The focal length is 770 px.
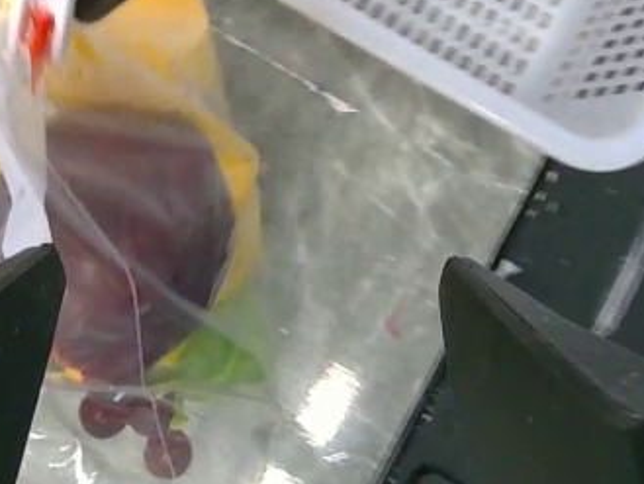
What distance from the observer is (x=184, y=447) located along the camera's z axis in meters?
0.408

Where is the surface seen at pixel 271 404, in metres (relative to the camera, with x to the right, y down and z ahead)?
(-0.027, 0.086, 0.415)

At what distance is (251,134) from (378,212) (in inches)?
3.24

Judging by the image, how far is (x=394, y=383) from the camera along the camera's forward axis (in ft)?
1.393

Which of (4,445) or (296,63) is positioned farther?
(296,63)

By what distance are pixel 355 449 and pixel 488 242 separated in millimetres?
134

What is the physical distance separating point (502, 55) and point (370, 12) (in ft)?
0.256

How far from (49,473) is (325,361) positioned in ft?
0.507

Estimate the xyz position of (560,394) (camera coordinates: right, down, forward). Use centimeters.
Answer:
(2.7, 1.7, 9.0)

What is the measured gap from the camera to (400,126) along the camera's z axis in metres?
0.429

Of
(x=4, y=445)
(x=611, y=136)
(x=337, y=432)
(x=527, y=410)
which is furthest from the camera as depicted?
(x=337, y=432)

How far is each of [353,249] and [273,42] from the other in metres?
0.124

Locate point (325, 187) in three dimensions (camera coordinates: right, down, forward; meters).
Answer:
(0.002, -0.031, 0.422)

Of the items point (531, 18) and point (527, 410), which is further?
point (531, 18)

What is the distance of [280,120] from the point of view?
42.0cm

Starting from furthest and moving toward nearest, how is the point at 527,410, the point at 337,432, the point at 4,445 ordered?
the point at 337,432, the point at 4,445, the point at 527,410

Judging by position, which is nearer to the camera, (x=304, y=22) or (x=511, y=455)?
(x=511, y=455)

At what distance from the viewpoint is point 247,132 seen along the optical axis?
1.368 feet

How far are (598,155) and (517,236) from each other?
10.8 centimetres

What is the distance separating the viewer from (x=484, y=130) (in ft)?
1.430

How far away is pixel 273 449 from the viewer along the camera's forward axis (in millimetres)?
414

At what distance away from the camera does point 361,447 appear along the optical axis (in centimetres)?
42.1

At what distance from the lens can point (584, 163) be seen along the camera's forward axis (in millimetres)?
335
